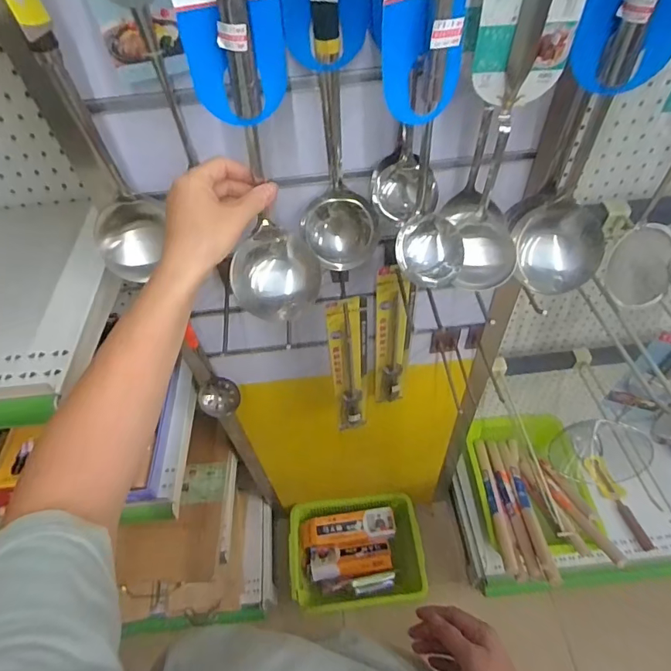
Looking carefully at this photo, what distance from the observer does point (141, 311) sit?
352 mm

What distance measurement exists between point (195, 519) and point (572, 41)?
102.4 centimetres

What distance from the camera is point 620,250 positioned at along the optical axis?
53.2 cm

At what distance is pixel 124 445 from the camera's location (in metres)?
0.36

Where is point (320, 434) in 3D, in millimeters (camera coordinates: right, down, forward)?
(-44, 286, 1292)

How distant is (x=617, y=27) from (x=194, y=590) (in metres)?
1.38

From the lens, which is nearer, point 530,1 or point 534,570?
point 530,1

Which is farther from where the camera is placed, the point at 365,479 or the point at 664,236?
the point at 365,479

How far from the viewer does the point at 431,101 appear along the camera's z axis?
33.2 centimetres

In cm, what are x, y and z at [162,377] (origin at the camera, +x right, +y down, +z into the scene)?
(-14.6, 3.6, 37.8)

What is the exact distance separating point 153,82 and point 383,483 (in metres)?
1.13

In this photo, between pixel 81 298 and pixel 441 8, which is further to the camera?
pixel 81 298

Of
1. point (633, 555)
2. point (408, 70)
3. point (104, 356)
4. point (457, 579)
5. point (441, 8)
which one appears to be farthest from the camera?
point (457, 579)

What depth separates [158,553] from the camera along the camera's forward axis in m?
0.93

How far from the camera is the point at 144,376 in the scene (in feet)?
1.18

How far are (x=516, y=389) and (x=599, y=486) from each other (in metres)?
0.39

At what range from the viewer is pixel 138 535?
3.108ft

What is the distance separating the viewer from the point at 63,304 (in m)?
0.52

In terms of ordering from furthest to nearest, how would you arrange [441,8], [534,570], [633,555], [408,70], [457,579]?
[457,579], [633,555], [534,570], [408,70], [441,8]

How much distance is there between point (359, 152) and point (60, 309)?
384 millimetres

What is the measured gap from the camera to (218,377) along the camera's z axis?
2.510ft

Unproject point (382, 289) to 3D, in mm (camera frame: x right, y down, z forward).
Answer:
(64, -63, 613)

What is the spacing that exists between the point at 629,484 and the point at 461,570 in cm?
55.0
